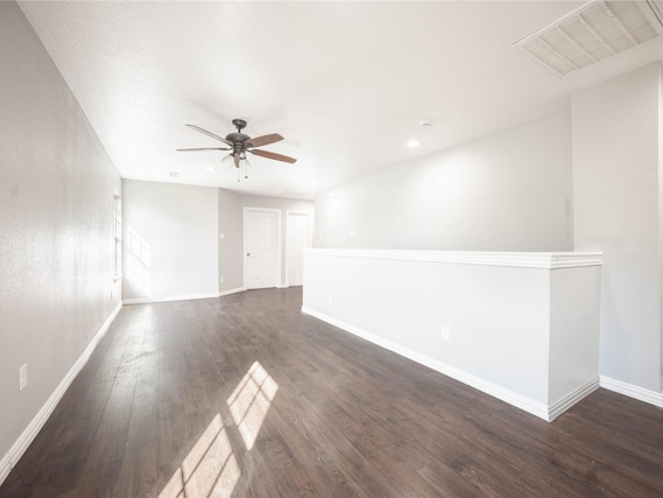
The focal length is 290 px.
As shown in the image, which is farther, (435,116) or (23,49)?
(435,116)

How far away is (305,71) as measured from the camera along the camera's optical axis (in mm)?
2343

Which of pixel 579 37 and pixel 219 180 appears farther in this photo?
pixel 219 180

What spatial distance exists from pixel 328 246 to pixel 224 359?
13.6ft

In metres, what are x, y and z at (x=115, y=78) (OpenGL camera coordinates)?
(-1.77, 1.40, -2.50)

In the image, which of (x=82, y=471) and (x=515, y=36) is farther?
(x=515, y=36)

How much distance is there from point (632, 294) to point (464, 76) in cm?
219

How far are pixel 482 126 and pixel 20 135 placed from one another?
3929mm

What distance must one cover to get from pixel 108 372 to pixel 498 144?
478 cm

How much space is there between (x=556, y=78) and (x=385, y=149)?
2136 mm

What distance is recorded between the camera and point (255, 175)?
5.69m

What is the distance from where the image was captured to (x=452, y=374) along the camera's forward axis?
2.55 m

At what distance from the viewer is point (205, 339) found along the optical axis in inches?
147

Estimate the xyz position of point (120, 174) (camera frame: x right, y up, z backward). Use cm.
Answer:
(-386, 137, -557)

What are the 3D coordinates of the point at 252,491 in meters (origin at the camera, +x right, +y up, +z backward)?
(-0.37, -1.15, -1.41)

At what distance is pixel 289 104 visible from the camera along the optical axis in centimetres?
288

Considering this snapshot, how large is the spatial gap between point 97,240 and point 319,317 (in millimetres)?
3101

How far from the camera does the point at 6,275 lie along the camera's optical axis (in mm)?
1641

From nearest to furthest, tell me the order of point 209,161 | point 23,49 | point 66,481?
point 66,481 → point 23,49 → point 209,161

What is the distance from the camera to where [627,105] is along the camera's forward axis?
2.23 m

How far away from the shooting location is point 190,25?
1.88m

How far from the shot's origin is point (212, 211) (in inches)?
265

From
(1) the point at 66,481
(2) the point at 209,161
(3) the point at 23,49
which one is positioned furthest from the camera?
(2) the point at 209,161
